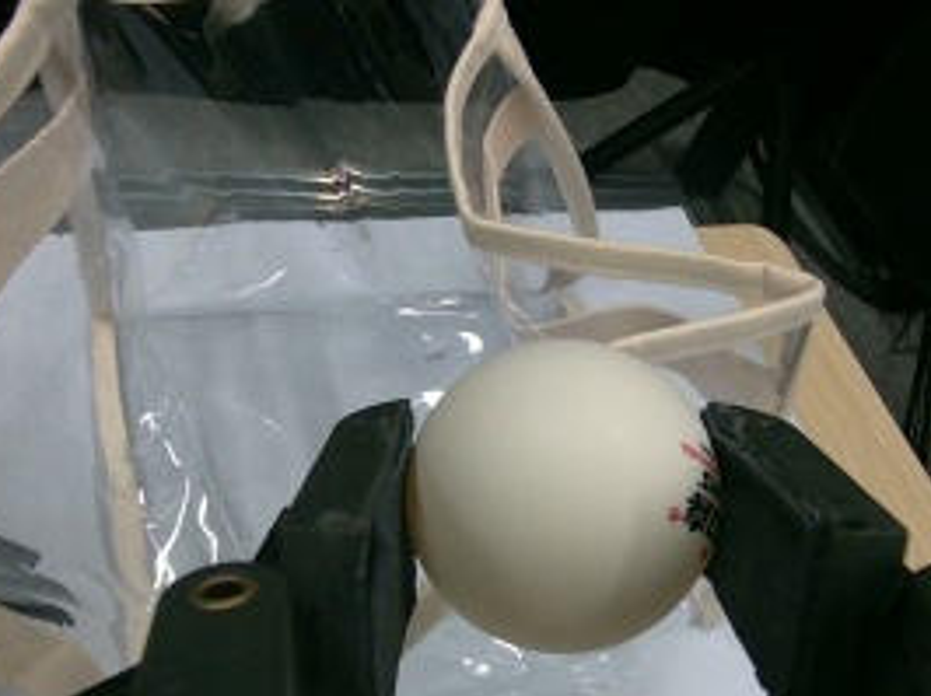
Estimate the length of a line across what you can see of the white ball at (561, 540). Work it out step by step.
True size ≈ 3.8 cm
Endpoints: (561, 341), (561, 652)
Size in the image = 652 - 341 = 311 px
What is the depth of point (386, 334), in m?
0.393
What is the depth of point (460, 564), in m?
0.088
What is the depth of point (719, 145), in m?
1.430
